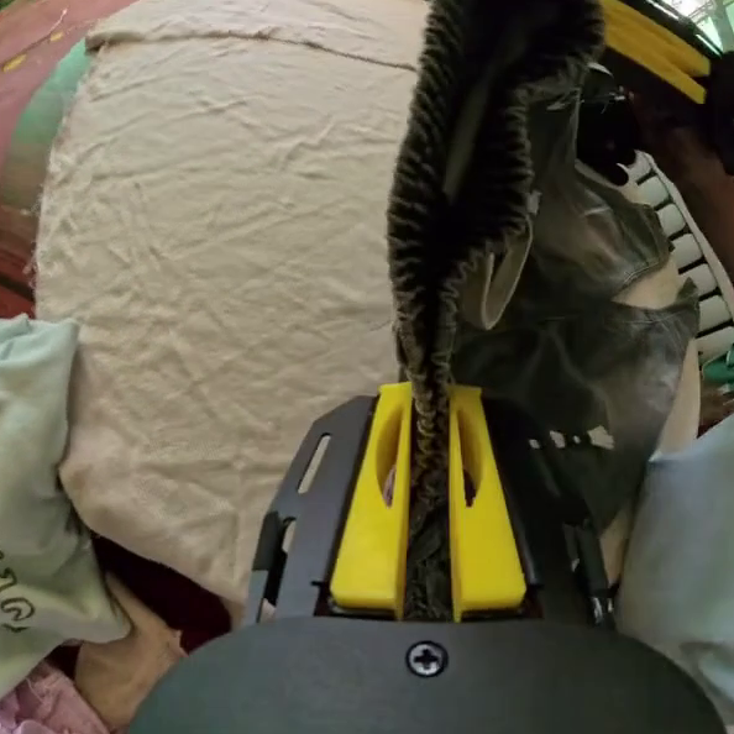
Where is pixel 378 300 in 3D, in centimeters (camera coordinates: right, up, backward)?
(1.0, 6.0, -31.4)

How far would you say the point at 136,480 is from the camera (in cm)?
20.0

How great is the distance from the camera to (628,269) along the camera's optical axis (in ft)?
1.733

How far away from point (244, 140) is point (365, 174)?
0.136 metres

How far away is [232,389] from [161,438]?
0.062 metres

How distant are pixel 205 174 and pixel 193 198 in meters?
0.031

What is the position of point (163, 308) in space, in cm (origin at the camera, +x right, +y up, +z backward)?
(-15.6, 4.5, -24.3)

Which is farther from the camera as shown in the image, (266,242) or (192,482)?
(266,242)

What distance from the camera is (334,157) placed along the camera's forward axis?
348 mm

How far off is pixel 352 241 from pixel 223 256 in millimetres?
120

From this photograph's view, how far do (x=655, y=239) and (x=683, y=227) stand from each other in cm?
69.1

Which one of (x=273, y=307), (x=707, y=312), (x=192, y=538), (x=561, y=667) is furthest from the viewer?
(x=707, y=312)

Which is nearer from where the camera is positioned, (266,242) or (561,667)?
(561,667)

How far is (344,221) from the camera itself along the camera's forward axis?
326 mm

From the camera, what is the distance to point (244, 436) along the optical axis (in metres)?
0.239

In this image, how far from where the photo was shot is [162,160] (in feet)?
0.899

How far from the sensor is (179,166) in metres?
0.278

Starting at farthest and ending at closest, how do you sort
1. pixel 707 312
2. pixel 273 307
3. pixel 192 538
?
pixel 707 312 > pixel 273 307 > pixel 192 538

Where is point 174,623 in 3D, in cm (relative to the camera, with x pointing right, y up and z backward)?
(-17.1, -20.4, -21.8)

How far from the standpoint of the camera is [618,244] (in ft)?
1.784

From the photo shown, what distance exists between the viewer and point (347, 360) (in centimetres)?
28.6

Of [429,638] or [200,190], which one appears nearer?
[429,638]

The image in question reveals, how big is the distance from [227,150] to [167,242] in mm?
123
